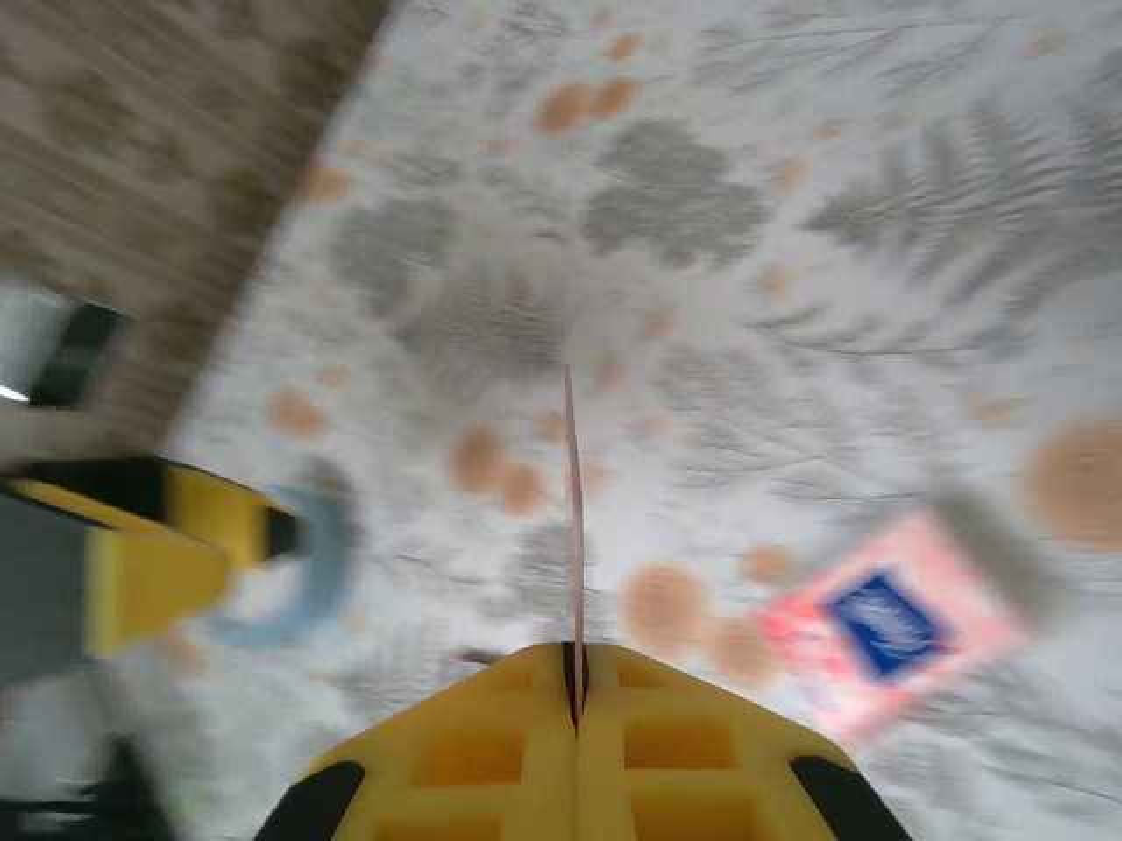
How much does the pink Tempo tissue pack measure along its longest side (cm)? 7.1
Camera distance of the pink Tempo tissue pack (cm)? 23.3
